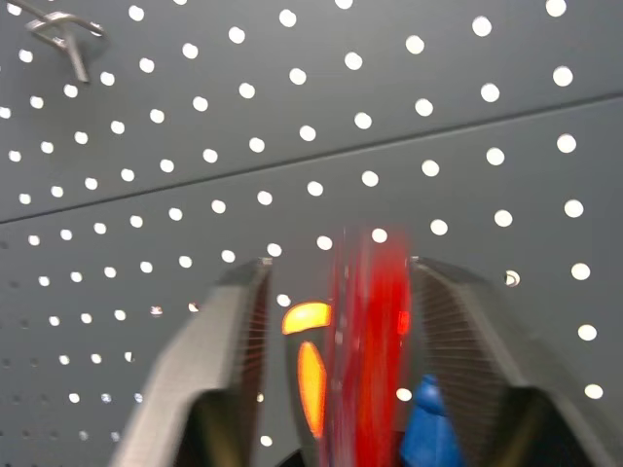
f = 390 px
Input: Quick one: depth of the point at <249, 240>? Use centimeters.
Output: 18.5 centimeters.
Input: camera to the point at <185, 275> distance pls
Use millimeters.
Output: 197 millimeters.
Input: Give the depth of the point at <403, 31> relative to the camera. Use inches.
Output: 6.1 inches.
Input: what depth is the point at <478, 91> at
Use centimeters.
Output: 15.0 centimeters.
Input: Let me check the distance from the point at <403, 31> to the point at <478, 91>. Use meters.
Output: 0.039 meters.
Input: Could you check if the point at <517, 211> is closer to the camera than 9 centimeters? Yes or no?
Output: No.
